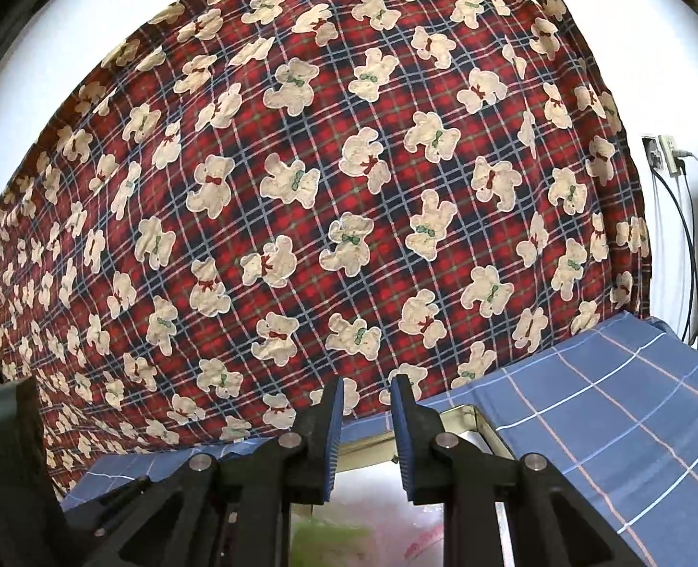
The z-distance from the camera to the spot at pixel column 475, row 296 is 36 cm.
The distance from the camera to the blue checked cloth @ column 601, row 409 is 21 cm.
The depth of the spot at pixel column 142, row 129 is 32 cm.
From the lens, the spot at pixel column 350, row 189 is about 33 cm away.
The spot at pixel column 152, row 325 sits 35 cm from the camera.
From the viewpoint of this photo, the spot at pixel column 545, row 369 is 33 cm away.
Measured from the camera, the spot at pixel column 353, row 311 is 36 cm away.
